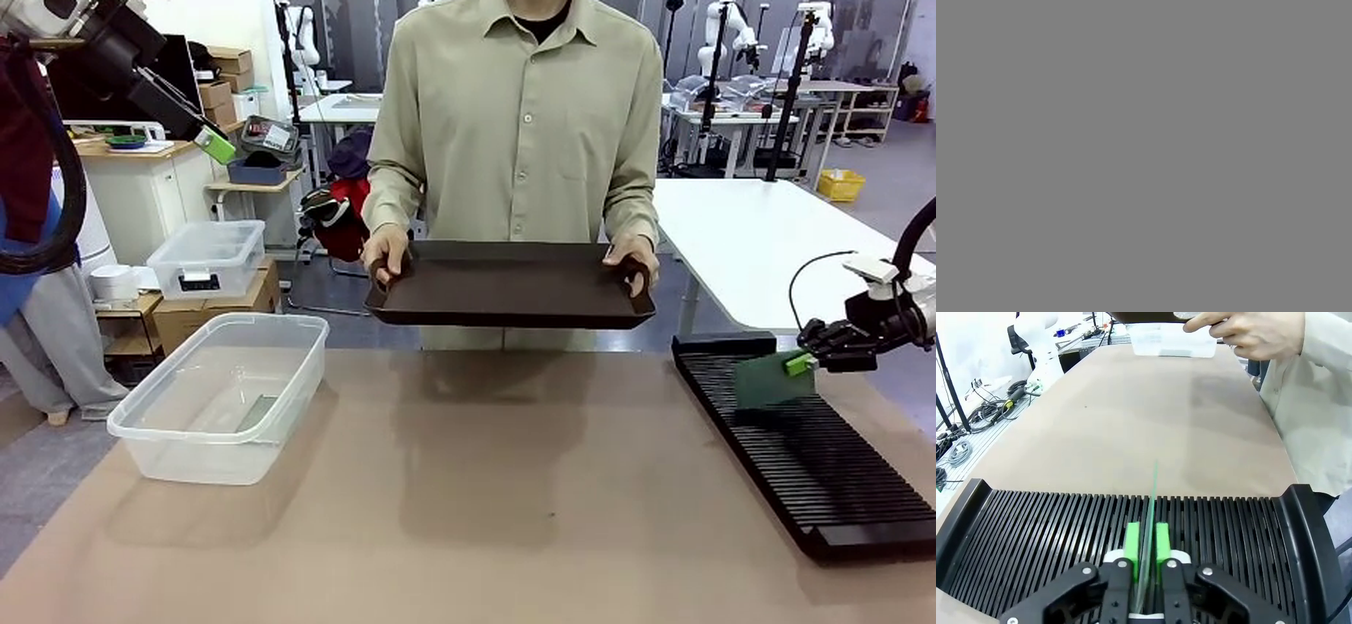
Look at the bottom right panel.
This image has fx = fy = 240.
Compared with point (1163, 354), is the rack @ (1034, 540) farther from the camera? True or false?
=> false
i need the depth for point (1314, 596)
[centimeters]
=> The distance between the lens and point (1314, 596) is 15.7 cm.
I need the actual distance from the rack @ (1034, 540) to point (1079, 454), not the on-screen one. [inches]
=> The distance of the rack @ (1034, 540) from point (1079, 454) is about 7.2 in.
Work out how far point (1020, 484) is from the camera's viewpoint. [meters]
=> Point (1020, 484) appears at a camera distance of 0.353 m.
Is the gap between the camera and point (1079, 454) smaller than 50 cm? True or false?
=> true
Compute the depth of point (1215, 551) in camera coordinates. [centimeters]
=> The distance from the camera to point (1215, 551) is 22.7 cm.
